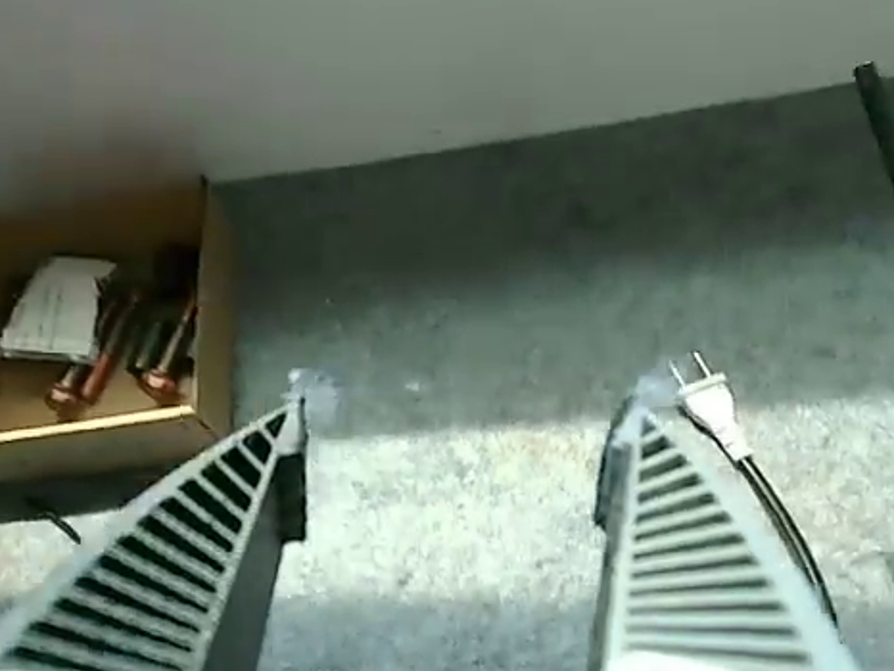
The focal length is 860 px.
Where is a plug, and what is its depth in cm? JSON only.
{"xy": [705, 397], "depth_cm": 41.4}
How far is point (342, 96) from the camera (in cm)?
48.4
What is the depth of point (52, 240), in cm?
53.8
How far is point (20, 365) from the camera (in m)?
0.520
